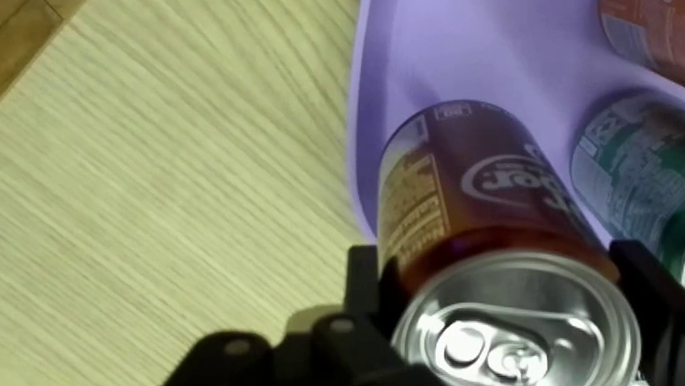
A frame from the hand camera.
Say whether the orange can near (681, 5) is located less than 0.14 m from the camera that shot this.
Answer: No
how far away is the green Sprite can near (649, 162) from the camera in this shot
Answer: 0.216 m
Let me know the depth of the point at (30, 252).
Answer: 0.308 m
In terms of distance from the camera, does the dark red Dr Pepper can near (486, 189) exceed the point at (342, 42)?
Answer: No
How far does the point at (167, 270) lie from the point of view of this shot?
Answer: 0.312 m
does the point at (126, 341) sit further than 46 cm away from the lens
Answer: No
